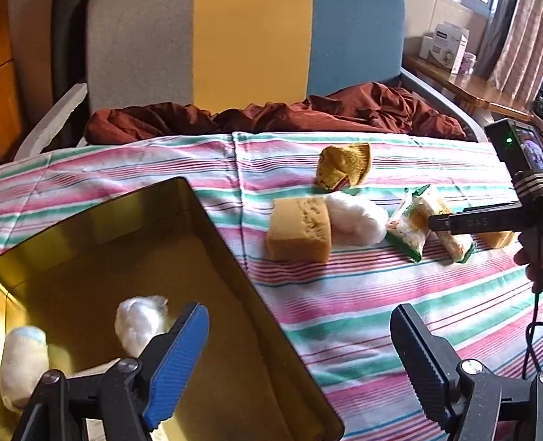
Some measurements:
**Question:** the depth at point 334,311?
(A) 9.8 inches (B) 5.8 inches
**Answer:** A

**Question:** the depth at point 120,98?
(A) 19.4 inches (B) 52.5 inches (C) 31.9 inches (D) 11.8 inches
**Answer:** C

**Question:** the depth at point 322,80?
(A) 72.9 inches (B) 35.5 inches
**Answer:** B

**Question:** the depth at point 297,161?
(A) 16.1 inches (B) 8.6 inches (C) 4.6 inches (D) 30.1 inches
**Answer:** A

